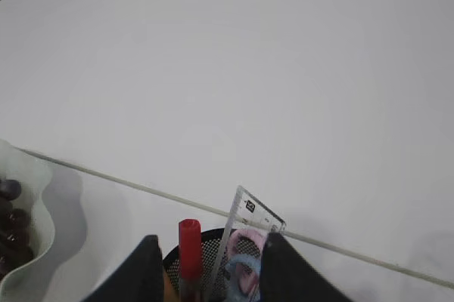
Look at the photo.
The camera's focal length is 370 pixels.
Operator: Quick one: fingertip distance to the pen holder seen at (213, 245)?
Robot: The pen holder seen at (213, 245) is 9.4cm away.
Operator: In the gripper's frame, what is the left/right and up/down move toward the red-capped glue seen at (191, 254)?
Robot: Move 0.9cm left and 4.8cm down.
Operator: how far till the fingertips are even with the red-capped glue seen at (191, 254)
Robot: 5.8cm forward.
